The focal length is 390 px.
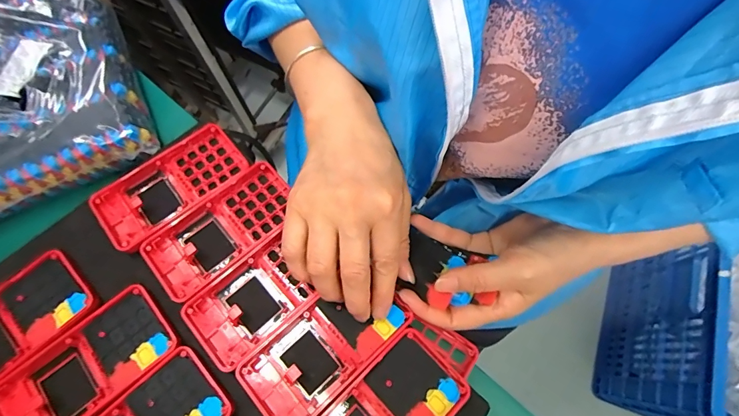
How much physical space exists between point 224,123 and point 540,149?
3.968ft

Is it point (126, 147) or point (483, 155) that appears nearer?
point (483, 155)

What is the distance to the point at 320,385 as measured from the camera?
277 millimetres

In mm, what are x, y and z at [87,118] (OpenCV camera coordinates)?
(-260, -83, 360)

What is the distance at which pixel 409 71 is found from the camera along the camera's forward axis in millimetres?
225

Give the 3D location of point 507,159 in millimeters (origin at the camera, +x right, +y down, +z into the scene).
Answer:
(86, -30, 244)

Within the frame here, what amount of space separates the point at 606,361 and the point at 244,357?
0.970m

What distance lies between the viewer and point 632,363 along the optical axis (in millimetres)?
849

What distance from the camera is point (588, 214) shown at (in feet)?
0.818

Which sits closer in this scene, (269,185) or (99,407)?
(99,407)

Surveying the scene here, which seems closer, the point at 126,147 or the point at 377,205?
the point at 377,205

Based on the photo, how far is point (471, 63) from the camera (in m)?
0.201

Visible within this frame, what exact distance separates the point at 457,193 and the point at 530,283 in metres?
0.097

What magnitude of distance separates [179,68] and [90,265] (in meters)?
0.807

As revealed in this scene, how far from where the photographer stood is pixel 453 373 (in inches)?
10.81

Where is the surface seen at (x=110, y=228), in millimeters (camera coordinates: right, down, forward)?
(-213, 17, 320)

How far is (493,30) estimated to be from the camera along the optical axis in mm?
201

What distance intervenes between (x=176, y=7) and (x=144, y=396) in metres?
0.669

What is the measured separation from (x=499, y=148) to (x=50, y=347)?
13.44 inches

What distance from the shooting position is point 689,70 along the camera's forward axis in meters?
0.152

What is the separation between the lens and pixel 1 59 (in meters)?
0.390

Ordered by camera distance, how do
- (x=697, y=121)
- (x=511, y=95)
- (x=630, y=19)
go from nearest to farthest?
(x=697, y=121) → (x=630, y=19) → (x=511, y=95)

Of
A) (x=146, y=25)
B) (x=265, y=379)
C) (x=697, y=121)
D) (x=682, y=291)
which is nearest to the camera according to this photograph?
(x=697, y=121)
